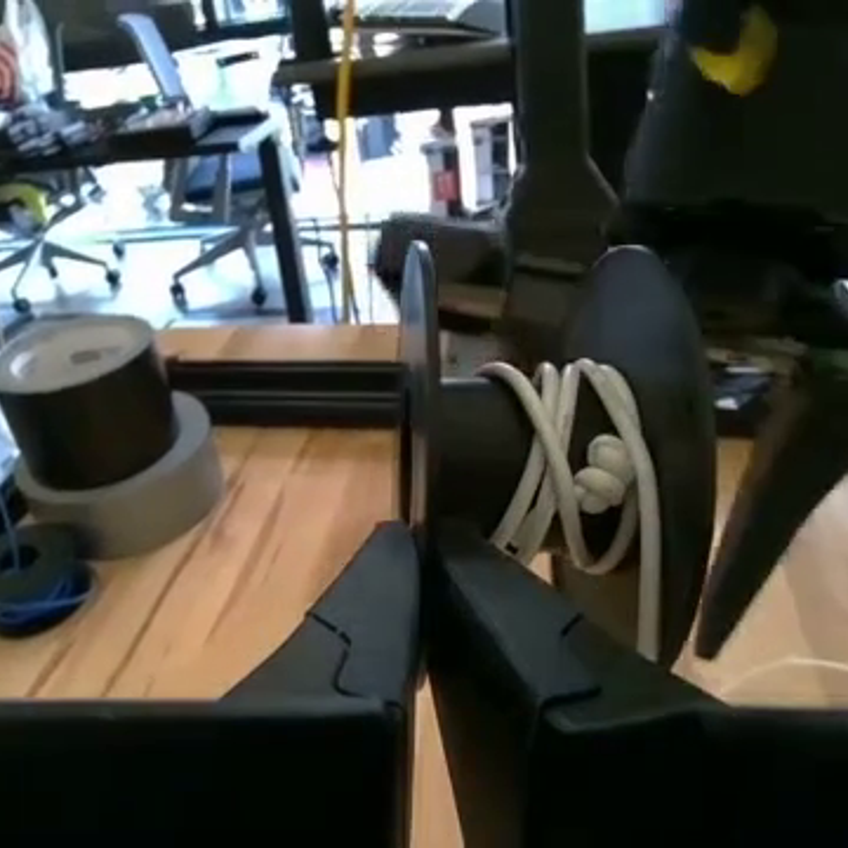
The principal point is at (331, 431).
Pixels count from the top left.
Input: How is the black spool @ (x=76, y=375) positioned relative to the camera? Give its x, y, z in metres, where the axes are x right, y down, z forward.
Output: (-0.154, -0.034, 0.457)
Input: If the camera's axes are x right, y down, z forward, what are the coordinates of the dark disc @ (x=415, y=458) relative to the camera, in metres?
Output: (0.013, 0.004, 0.115)
